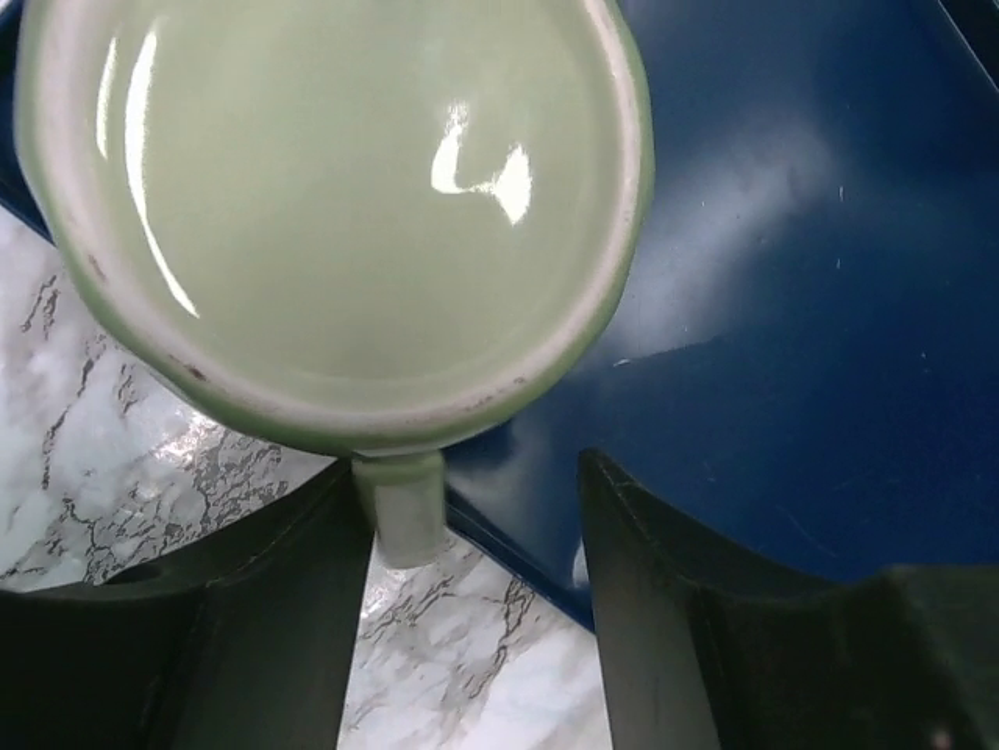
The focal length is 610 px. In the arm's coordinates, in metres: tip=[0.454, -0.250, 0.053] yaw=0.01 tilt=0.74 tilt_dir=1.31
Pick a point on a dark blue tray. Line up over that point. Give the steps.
Dark blue tray: pixel (792, 371)
Going straight down, the gripper lands at: (457, 430)
Offset right in the picture ≈ 0.111 m
Offset up in the picture ≈ 0.013 m
Picture right, in the arm's axes = (cos(yaw), sin(yaw)) = (cos(0.01), sin(0.01)) = (1.000, 0.010)
Picture up, in the arm's axes = (-sin(yaw), cos(yaw)) = (-0.010, 1.000)
Move = offset right × picture right + offset up × picture up = 0.111 × (1.000, 0.010) + 0.013 × (-0.010, 1.000) = (0.111, 0.014) m
Target = tip + move = (0.454, -0.250) + (0.111, 0.014) = (0.565, -0.236) m
Length of the move = √(0.111² + 0.014²) = 0.112 m
Already lined up (within 0.02 m)? 0.112 ≥ 0.02, so no
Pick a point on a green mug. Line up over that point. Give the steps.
Green mug: pixel (351, 217)
Going straight down, the gripper lands at: (457, 430)
Offset right in the picture ≈ -0.027 m
Offset up in the picture ≈ 0.053 m
Picture right, in the arm's axes = (cos(yaw), sin(yaw)) = (cos(0.01), sin(0.01)) = (1.000, 0.010)
Picture up, in the arm's axes = (-sin(yaw), cos(yaw)) = (-0.010, 1.000)
Move = offset right × picture right + offset up × picture up = -0.027 × (1.000, 0.010) + 0.053 × (-0.010, 1.000) = (-0.028, 0.053) m
Target = tip + move = (0.454, -0.250) + (-0.028, 0.053) = (0.426, -0.197) m
Length of the move = √((-0.028)² + 0.053²) = 0.060 m
Already lined up (within 0.02 m)? 0.060 ≥ 0.02, so no
